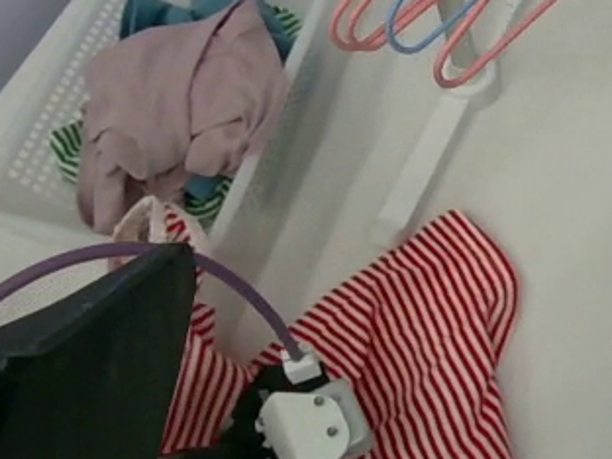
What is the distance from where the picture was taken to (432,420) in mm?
580

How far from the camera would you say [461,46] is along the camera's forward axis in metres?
0.659

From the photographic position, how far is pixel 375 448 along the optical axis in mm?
581

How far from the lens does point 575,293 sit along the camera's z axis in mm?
603

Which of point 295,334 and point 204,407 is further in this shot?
point 295,334

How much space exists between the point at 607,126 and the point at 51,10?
2.365ft

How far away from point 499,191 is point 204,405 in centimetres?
30.2

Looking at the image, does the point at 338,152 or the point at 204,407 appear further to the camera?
the point at 338,152

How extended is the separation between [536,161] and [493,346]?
173 millimetres

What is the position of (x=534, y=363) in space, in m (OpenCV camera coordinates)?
(0.178, 0.105, 0.593)

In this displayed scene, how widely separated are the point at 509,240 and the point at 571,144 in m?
0.107

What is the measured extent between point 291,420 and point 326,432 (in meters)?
0.022

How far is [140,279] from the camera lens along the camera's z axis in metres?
0.127

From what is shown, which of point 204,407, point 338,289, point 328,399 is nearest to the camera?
point 328,399

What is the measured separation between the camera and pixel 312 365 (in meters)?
0.484

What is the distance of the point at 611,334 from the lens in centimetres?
57.9

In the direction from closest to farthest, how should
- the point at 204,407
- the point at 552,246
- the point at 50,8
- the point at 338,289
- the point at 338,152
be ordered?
the point at 204,407 < the point at 552,246 < the point at 338,289 < the point at 338,152 < the point at 50,8

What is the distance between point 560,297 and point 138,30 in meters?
0.481

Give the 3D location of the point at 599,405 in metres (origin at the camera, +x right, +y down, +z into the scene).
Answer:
(0.219, 0.132, 0.563)

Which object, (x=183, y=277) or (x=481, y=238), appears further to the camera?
(x=481, y=238)

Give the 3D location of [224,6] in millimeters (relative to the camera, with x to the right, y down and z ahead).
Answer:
(-79, -219, 758)

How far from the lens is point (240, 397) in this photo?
1.726ft

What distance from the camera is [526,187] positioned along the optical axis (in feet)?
2.154
